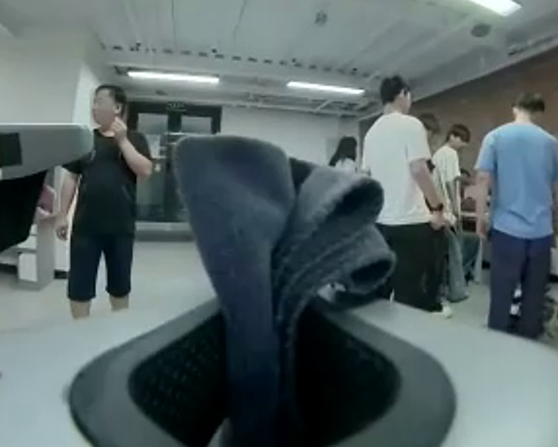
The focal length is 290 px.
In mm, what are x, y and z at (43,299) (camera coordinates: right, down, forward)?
(-2094, 810, 2292)

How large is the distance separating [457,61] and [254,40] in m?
3.07

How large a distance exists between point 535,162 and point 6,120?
4.75 meters

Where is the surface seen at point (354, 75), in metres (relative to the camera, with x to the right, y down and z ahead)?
(1.321, -2.461, 4.461)

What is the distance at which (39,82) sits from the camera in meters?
2.47

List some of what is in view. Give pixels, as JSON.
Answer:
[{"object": "dark blue-grey cloth", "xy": [266, 229]}]

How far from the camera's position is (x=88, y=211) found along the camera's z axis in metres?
1.50

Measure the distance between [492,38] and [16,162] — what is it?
422.3cm

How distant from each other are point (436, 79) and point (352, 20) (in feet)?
7.23

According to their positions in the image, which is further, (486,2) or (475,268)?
(475,268)

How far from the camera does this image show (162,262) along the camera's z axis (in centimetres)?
409.3

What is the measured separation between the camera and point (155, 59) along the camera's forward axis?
11.540ft

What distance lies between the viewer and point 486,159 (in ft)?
5.22

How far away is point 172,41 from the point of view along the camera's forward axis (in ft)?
10.58

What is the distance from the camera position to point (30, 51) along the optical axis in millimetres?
2360

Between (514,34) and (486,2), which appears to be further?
(514,34)

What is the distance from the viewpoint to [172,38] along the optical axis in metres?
3.10
